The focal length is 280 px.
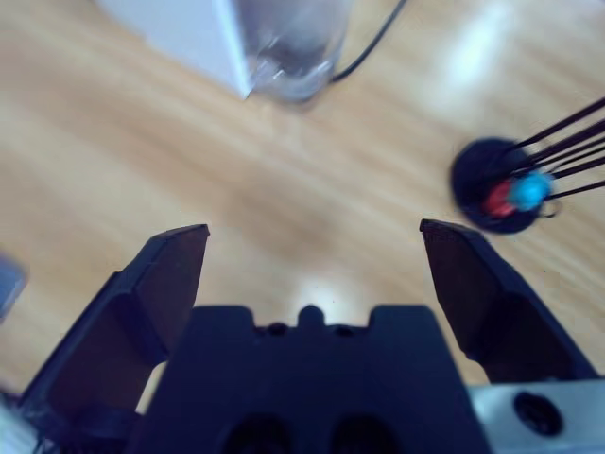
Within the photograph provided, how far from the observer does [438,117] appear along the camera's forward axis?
0.32 metres

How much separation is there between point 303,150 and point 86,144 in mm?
221

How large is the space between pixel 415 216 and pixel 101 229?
32.1 centimetres

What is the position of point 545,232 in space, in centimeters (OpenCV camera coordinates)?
(26.5, -0.9, 31.3)

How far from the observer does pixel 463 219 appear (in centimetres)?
30.7

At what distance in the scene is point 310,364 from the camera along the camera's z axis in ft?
0.15

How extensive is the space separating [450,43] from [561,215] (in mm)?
237

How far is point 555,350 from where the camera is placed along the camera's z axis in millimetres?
61

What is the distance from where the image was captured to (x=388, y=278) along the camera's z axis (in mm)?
294

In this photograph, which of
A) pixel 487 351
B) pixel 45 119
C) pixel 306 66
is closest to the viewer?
pixel 487 351

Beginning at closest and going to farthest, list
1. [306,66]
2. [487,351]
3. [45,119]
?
[487,351] → [306,66] → [45,119]

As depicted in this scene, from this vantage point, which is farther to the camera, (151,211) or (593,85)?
(593,85)

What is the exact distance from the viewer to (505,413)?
44mm

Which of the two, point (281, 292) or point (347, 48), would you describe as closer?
point (281, 292)

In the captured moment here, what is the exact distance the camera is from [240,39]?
22.3cm

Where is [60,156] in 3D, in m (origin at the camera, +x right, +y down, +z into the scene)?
(-0.253, -0.085, 0.279)

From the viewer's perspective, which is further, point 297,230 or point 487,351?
point 297,230

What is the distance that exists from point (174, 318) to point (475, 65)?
0.41 m

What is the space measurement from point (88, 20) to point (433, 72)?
1.277 ft

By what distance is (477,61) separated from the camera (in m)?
0.33

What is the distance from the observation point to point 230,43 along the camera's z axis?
0.22 m

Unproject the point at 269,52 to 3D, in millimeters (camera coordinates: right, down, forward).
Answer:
(-33, -151, 224)

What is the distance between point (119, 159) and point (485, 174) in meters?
0.38
